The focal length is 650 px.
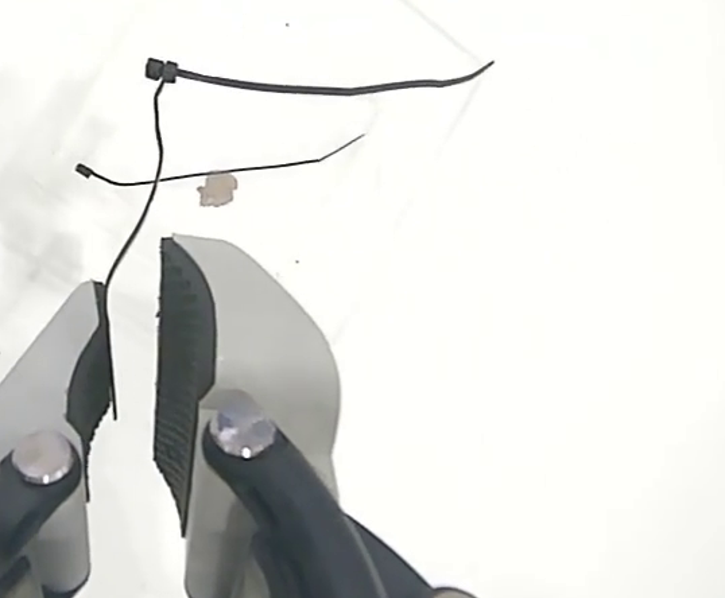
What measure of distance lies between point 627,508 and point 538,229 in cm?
12.5

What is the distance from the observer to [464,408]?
0.874 ft

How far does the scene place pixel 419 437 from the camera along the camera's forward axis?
0.842 ft

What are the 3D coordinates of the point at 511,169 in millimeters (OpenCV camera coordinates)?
(53, -47, 269)

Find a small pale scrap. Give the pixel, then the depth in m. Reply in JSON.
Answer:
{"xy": [216, 191], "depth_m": 0.204}

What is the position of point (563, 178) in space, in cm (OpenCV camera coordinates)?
(7.5, -4.5, 28.4)

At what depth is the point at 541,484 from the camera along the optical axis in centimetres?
28.9

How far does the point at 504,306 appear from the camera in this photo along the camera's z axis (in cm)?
27.3

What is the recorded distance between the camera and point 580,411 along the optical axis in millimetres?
297

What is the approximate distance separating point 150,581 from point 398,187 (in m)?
0.155

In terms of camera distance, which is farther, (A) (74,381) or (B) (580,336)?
(B) (580,336)

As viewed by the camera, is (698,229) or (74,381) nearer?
(74,381)

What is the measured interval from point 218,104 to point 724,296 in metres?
0.249

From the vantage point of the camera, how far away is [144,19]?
0.186 metres

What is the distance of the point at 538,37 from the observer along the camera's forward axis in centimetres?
27.3

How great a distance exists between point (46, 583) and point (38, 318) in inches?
4.61

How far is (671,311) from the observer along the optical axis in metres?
0.322

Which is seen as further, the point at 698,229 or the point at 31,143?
the point at 698,229

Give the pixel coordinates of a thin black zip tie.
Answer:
(158, 132)
